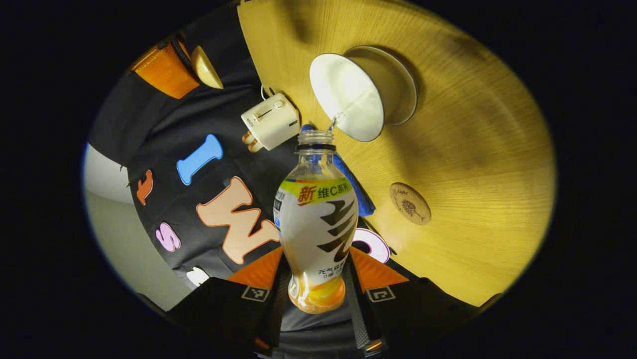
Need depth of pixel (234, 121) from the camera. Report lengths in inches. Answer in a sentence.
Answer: The depth of pixel (234, 121) is 24.3 inches.
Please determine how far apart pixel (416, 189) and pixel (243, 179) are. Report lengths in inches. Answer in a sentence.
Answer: Pixel (416, 189) and pixel (243, 179) are 25.8 inches apart.
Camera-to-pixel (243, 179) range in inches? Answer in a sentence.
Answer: From where the picture was taken, pixel (243, 179) is about 25.7 inches away.
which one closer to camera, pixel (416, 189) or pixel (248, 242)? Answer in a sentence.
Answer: Comparing pixel (416, 189) with pixel (248, 242), the nearer to the camera is pixel (416, 189).
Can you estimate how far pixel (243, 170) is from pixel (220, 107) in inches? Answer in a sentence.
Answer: The estimated distance from pixel (243, 170) to pixel (220, 107) is 14.7 inches.
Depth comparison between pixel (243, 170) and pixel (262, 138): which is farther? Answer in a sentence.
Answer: When pixel (243, 170) and pixel (262, 138) are compared by camera distance, the farther is pixel (243, 170).
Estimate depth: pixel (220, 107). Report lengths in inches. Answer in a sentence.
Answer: Pixel (220, 107) sits 22.5 inches from the camera.
